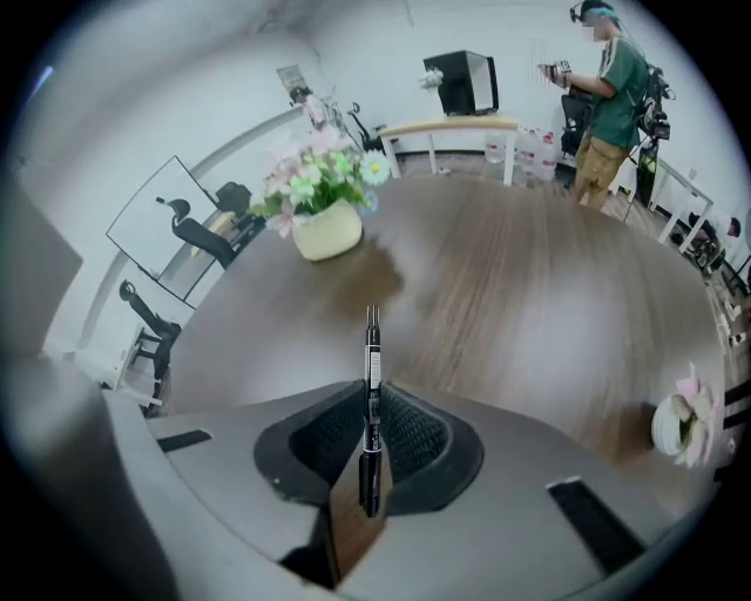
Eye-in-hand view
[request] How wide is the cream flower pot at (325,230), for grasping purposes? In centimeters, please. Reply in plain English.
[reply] Around 7.9 centimeters across.
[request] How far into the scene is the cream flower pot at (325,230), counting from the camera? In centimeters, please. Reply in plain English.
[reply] Estimated at 27.1 centimeters.
